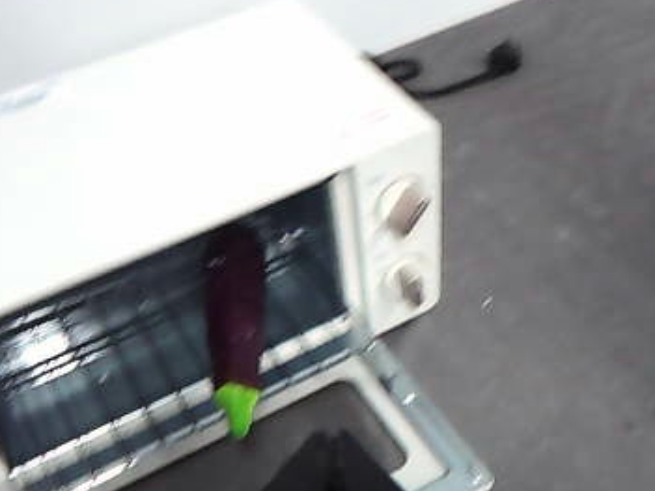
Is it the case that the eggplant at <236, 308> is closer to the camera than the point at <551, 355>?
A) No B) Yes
B)

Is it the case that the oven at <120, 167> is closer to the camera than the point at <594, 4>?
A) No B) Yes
B)

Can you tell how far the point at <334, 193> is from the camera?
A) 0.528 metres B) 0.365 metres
A)

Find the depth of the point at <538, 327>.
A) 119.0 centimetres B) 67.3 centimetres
B)

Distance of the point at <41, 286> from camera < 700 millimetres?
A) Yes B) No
A)

